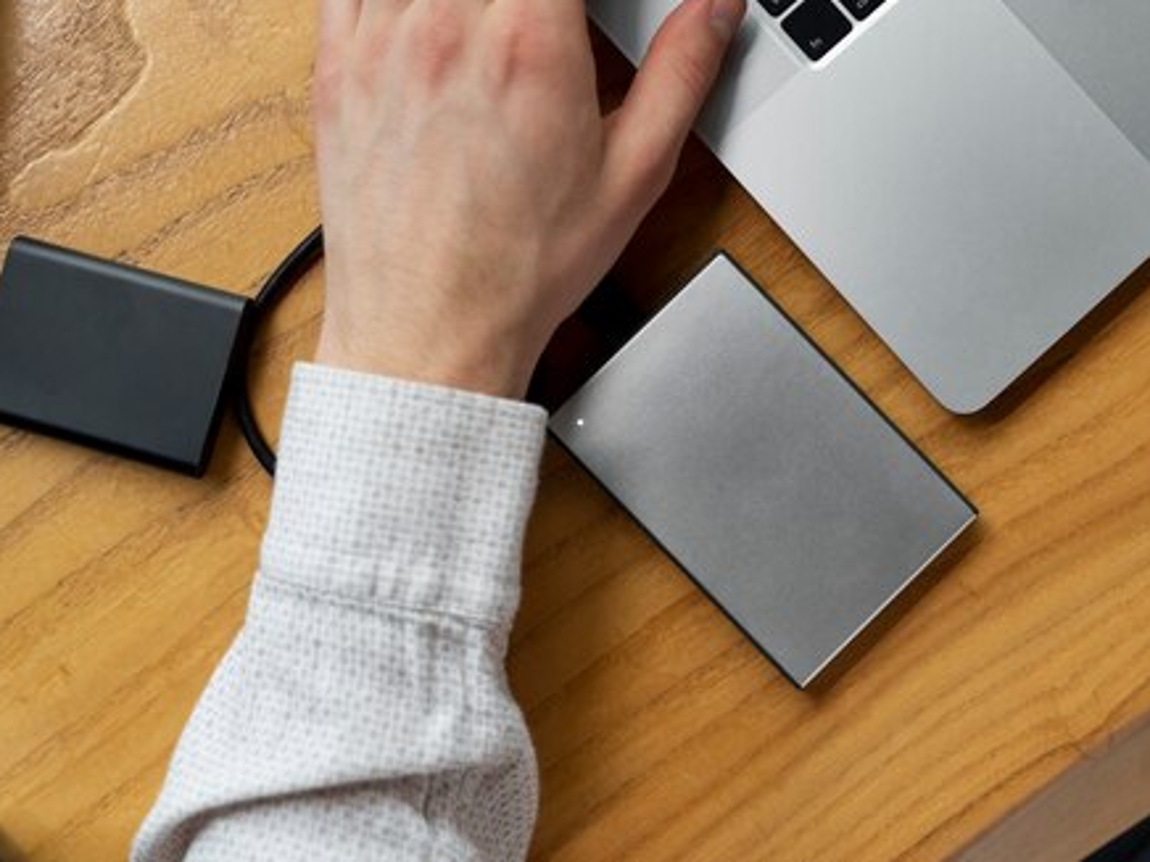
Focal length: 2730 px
Input: Please report the distance between the lens and the silver external hard drive at (760, 470).
Output: About 88.0 centimeters
Input: What's the depth of the spot at pixel (877, 431) in this frame?
Output: About 88.3 centimeters
Input: the depth at the spot at pixel (201, 546)?
Output: About 90.8 centimeters
